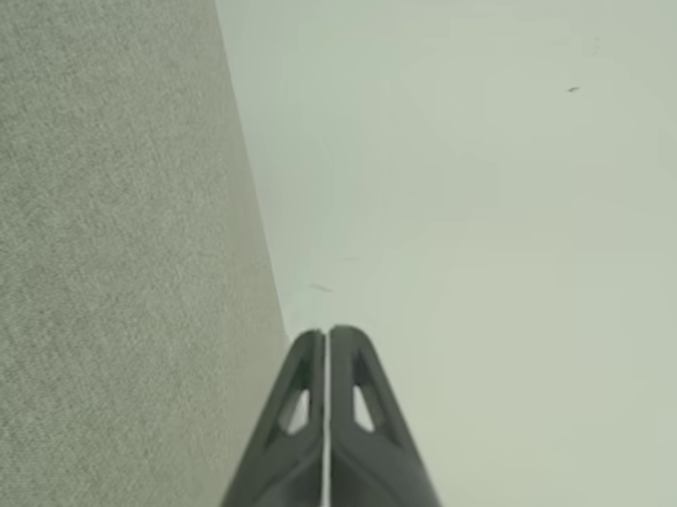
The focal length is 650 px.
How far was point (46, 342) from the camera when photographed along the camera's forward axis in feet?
0.735

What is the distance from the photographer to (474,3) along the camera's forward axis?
21.95 inches

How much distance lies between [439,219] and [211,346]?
0.280 meters

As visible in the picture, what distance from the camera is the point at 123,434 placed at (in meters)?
0.270

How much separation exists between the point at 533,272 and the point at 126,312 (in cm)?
40.6

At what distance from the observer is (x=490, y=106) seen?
57.6cm

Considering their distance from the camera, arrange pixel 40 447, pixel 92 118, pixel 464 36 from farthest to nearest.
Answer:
1. pixel 464 36
2. pixel 92 118
3. pixel 40 447

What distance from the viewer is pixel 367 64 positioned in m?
0.580

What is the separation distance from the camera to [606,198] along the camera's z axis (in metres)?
0.573

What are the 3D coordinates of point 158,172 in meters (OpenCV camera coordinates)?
(-0.098, -0.044, 0.355)

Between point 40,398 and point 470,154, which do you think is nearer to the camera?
point 40,398

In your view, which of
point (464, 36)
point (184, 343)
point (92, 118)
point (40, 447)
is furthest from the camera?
point (464, 36)

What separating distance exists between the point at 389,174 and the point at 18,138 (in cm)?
40.8

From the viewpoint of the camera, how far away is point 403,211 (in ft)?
1.993

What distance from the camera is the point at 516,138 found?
0.578 metres

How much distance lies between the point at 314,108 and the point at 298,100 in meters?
0.016

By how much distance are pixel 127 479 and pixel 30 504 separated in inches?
2.71

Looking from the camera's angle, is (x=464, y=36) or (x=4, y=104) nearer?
(x=4, y=104)

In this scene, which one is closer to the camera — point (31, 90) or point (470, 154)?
point (31, 90)

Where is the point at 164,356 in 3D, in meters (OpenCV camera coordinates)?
(-0.089, 0.053, 0.326)

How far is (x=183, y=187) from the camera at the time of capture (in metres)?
0.390

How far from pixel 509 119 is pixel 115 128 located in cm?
37.1

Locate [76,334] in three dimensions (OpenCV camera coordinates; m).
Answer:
(-0.101, 0.031, 0.245)
